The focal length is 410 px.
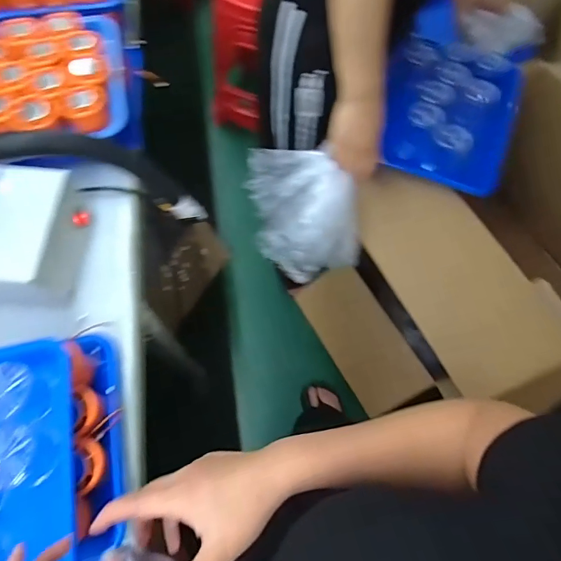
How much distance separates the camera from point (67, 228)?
0.556m

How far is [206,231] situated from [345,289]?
16.29 inches

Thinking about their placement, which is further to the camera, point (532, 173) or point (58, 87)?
point (532, 173)

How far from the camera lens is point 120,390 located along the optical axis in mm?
523

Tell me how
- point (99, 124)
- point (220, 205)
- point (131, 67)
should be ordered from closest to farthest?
point (99, 124) < point (131, 67) < point (220, 205)

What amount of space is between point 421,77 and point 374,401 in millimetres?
714

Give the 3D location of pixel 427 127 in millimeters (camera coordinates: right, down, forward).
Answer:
(256, -268, 704)

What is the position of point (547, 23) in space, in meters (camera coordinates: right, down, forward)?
(0.659, -0.634, 0.990)

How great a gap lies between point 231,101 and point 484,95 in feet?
3.035

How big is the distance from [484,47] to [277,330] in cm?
91.7

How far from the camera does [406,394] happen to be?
3.195ft

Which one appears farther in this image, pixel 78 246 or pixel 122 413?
pixel 78 246

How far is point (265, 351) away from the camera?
1325 millimetres

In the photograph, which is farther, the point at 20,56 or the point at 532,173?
the point at 532,173

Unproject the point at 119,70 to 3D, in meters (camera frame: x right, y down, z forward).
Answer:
(-0.250, -0.326, 0.604)

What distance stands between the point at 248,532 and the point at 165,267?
30.27 inches

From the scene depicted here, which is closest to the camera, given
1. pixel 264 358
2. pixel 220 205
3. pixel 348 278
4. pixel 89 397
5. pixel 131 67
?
pixel 89 397

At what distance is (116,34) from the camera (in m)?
0.618

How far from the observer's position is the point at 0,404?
0.413m

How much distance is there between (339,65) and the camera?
567 mm

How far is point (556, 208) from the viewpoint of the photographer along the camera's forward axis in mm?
1019

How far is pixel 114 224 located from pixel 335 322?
0.602m

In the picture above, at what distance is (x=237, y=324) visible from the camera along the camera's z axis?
133.0 cm
